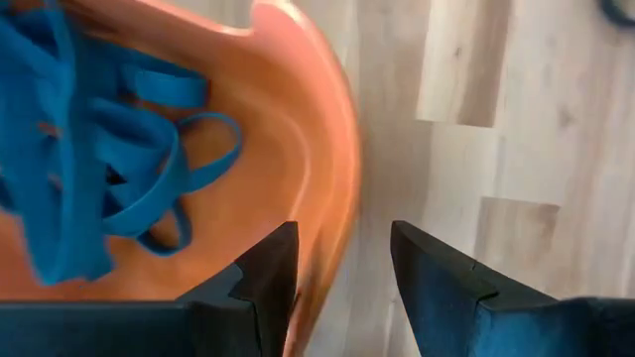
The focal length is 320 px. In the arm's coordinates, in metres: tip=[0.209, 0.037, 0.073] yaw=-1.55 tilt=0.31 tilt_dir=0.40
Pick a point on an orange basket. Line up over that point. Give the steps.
Orange basket: at (298, 149)
Where the gripper would land: (353, 204)
Error right in the picture ≈ -0.031 m
Error up in the picture ≈ 0.033 m
Picture right, in the arm's axes = (cos(yaw), sin(yaw)) = (cos(-1.55), sin(-1.55)) = (0.021, -1.000)
Picture up, in the arm's axes = (-sin(yaw), cos(yaw)) = (1.000, 0.021)
Move = error right × picture right + error up × picture up = -0.031 × (0.021, -1.000) + 0.033 × (1.000, 0.021) = (0.032, 0.032) m
New position = tip + move = (0.209, 0.037) + (0.032, 0.032) = (0.241, 0.069) m
Distance to move = √(0.032² + 0.032²) = 0.045 m
Lined up to begin with (within 0.02 m)? 0.045 ≥ 0.02, so no
